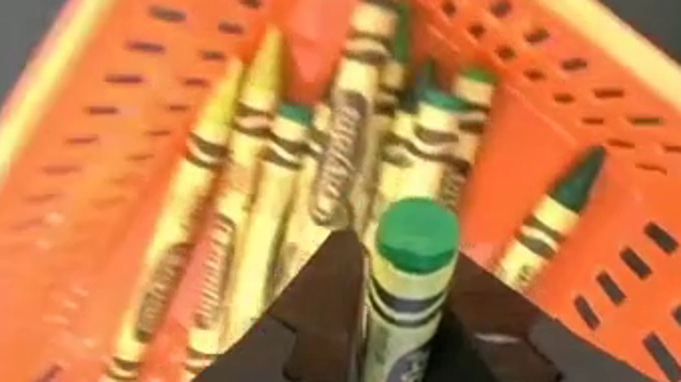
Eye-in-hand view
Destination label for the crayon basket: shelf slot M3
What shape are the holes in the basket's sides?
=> Small rounded slots
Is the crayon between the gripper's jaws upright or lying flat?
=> It is being held roughly upright.
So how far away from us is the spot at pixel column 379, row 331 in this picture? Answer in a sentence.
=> It's about 7.9 cm away.
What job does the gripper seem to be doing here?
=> Handling crayons at a basket
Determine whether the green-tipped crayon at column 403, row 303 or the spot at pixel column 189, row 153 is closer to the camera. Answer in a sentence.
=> The closer one is the green-tipped crayon at column 403, row 303.
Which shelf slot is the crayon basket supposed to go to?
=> The crayon basket should go to shelf slot M3.
